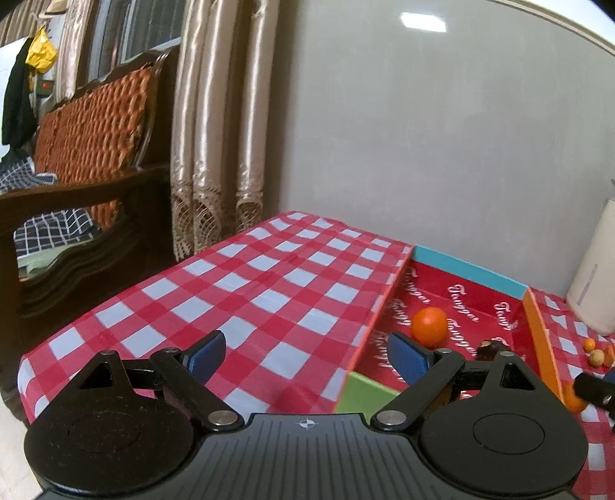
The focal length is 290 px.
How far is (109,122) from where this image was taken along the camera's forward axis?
61.4cm

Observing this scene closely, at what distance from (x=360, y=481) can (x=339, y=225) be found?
1.671 feet

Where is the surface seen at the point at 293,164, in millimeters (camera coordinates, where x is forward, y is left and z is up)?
(611, 31, 223)

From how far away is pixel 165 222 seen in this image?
656mm

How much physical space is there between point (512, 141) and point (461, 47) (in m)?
0.199

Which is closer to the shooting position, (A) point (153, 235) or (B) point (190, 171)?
(B) point (190, 171)

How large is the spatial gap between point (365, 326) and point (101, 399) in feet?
0.840

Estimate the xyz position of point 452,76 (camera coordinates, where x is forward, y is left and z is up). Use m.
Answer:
(0.391, -0.264, 0.344)

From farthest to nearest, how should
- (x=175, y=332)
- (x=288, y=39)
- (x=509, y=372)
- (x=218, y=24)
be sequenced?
(x=288, y=39) > (x=218, y=24) > (x=175, y=332) > (x=509, y=372)

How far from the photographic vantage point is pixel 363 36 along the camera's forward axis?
0.430m

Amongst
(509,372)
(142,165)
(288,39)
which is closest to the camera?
(509,372)

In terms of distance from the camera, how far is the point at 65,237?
57.5cm

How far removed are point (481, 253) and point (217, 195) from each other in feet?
1.771

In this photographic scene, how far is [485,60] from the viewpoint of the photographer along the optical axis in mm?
345

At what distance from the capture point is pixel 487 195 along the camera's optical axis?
0.446m

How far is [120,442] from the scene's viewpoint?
0.044 m

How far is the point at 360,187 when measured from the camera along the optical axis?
0.562 meters

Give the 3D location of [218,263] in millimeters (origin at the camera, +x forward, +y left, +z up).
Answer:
(360, 114, 3)

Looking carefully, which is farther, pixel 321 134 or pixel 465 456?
pixel 321 134

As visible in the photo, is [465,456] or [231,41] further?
[231,41]

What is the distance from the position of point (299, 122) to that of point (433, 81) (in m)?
0.294

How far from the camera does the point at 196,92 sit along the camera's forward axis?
47.0cm

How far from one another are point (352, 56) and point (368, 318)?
49.9 centimetres
